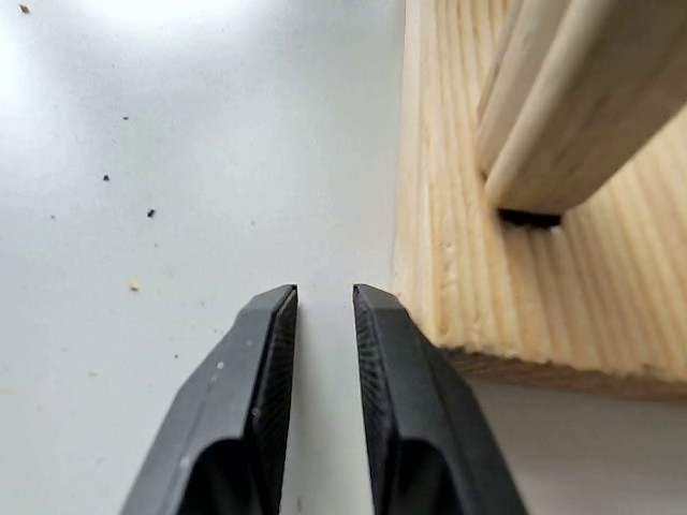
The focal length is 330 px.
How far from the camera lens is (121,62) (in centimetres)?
15.1

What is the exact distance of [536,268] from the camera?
8.5cm

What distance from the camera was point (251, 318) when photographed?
77 mm

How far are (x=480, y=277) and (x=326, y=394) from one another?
2.08 inches

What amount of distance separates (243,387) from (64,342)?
7.5 centimetres

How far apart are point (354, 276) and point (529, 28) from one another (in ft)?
0.25

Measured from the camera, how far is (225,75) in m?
0.15

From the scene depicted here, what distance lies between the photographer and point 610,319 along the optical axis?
0.264ft

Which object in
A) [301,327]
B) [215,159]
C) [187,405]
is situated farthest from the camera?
[215,159]

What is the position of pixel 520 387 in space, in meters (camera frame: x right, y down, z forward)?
(0.053, 0.033, 0.096)

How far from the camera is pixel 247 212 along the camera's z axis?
0.394 ft

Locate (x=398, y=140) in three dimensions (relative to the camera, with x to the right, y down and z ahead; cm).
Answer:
(2.5, -5.7, 13.6)

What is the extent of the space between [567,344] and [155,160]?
0.490 ft

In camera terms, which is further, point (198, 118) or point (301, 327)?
point (198, 118)

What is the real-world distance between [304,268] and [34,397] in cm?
8.6

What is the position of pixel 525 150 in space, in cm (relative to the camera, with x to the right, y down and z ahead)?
(4.0, -2.7, 7.0)

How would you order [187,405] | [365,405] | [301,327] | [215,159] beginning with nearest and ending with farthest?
[187,405], [365,405], [301,327], [215,159]

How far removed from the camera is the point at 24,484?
8.3 centimetres

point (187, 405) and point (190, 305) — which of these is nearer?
point (187, 405)

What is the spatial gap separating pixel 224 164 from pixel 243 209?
0.02 metres

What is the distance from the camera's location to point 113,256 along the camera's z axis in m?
0.11

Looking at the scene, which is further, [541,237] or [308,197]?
[308,197]

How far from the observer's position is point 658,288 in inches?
3.34
